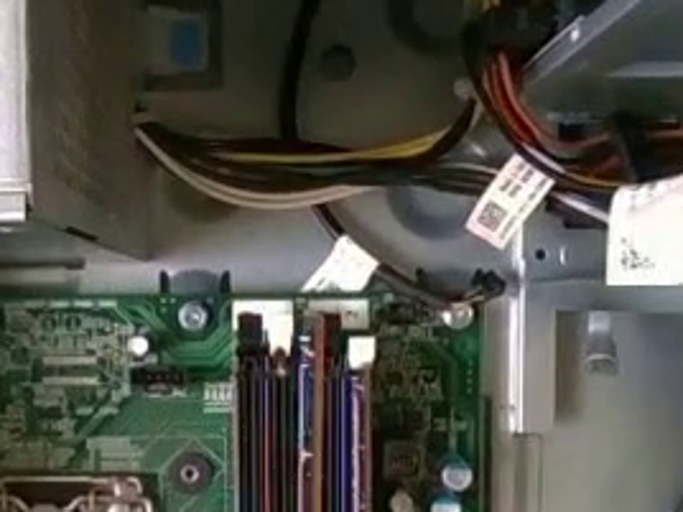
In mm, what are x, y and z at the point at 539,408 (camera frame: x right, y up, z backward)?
(55, -43, -287)

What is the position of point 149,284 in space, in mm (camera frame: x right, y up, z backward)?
(-55, -8, -282)

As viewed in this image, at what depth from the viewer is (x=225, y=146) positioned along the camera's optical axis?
270 mm

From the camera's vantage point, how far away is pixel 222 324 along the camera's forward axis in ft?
0.905

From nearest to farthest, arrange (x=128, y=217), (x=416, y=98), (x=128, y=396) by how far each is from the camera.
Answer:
(x=128, y=217) < (x=128, y=396) < (x=416, y=98)

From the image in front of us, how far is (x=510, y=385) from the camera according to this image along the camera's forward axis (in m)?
0.289

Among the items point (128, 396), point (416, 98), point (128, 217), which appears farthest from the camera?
point (416, 98)

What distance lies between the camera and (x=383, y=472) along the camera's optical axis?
0.270 meters

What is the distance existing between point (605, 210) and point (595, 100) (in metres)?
0.028

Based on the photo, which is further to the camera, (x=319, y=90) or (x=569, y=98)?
(x=319, y=90)

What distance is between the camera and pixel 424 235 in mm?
292

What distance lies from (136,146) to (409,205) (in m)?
0.080

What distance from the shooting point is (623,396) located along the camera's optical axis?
0.301m

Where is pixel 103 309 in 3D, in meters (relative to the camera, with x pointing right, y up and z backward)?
(-0.066, -0.015, -0.273)

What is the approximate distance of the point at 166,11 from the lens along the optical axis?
287 mm

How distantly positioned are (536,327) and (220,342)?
8.8cm

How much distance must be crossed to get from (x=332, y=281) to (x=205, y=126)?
2.22 inches

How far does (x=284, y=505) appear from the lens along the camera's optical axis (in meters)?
0.269

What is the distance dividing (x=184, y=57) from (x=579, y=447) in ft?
0.523

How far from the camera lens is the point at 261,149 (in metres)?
0.275

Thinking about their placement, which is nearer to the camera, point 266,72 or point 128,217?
point 128,217

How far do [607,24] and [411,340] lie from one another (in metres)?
0.112
